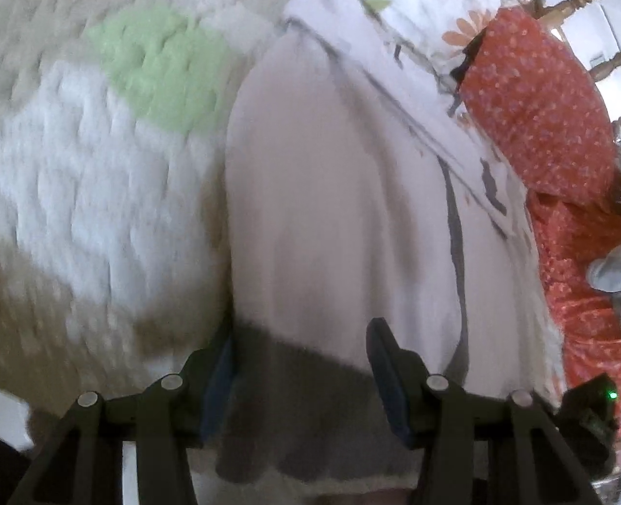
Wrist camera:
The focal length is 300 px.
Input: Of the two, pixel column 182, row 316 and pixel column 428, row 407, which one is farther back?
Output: Pixel column 182, row 316.
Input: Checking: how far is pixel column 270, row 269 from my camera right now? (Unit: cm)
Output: 12.5 cm.
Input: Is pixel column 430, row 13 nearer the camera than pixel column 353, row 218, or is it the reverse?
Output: Pixel column 353, row 218.
